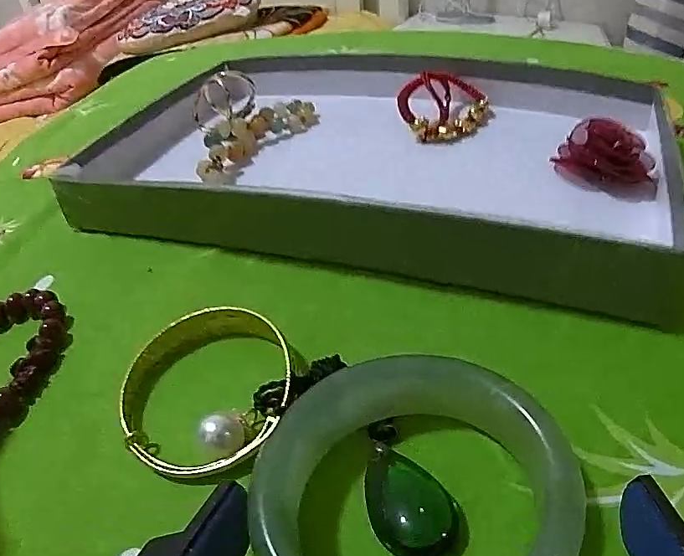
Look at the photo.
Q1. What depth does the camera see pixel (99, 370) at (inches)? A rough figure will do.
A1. 7

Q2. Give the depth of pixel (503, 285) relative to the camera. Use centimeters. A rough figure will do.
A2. 16

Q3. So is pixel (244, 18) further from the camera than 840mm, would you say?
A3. Yes.

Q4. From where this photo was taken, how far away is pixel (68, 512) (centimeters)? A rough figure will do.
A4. 13

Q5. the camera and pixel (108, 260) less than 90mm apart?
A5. No.

